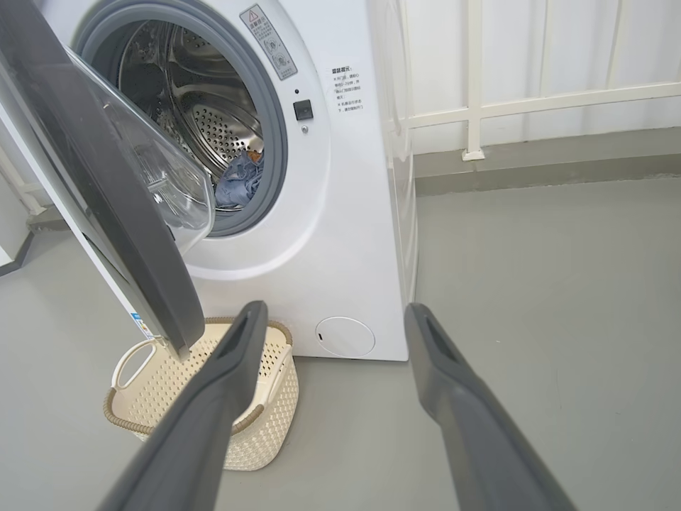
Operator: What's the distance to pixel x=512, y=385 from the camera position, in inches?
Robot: 21.4 in.
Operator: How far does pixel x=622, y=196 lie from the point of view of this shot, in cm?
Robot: 96.7 cm.
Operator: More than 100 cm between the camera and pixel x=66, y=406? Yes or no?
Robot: No.
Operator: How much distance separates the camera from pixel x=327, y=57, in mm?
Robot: 362 mm.
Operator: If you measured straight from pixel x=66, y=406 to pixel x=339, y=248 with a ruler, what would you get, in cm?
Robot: 68.9 cm.
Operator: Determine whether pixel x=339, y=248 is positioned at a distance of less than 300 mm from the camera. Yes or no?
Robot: No.
